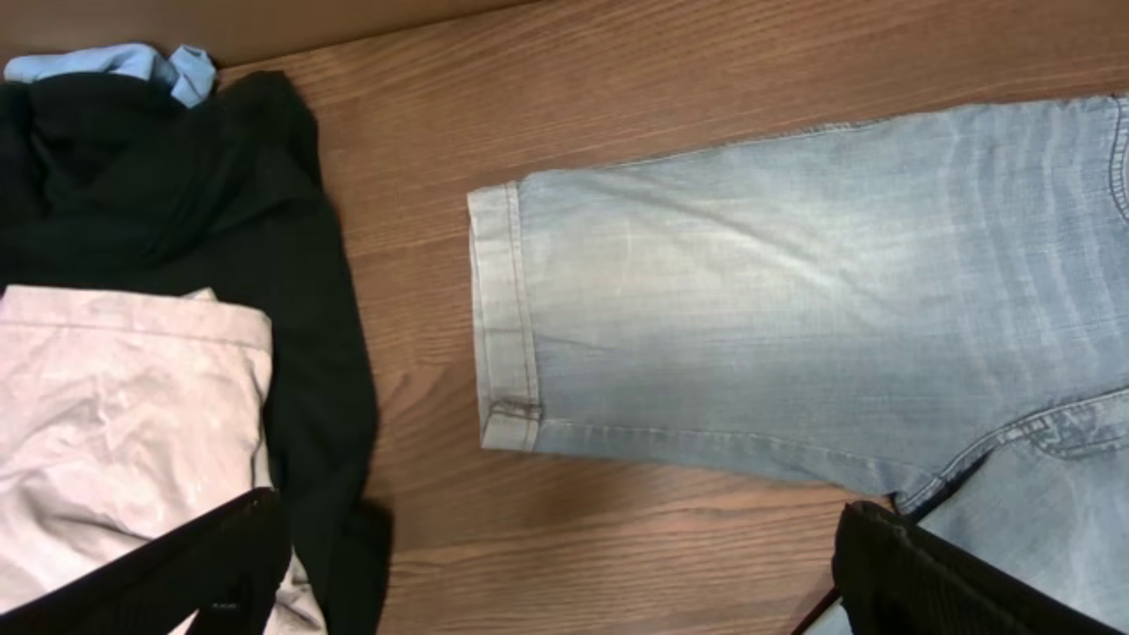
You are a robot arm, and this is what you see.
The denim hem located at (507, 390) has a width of 3.8 cm.
